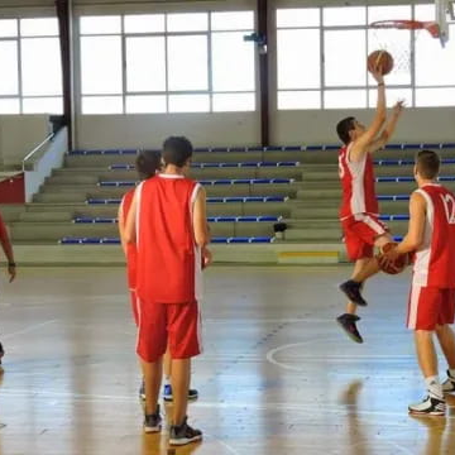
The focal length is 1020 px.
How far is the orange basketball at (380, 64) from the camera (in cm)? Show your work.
Endpoints: (366, 62), (393, 62)
Physical size ~ 20.8 cm
Apparent size = 393 - 366 = 27 px
Distance from the camera = focal length * physical size / apparent size = 1020 * 20.8 / 27 = 785.8 cm
